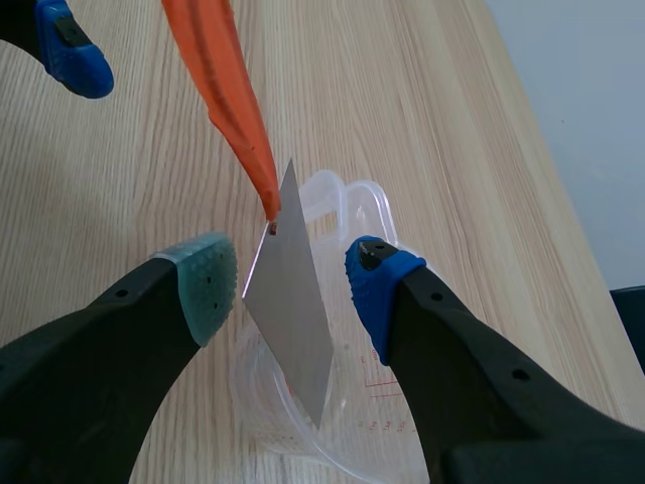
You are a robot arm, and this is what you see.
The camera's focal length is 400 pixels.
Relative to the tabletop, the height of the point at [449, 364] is 15.9cm.
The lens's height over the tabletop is 20.8cm.
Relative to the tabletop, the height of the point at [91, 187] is 0.0cm.
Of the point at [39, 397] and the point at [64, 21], the point at [39, 397] is higher.
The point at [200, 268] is 12.0cm above the tabletop.
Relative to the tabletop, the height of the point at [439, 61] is 0.0cm.
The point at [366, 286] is 13.6cm above the tabletop.
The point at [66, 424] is 13.5cm above the tabletop.
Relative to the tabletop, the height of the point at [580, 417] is 17.8cm.
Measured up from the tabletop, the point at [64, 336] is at 14.0cm.
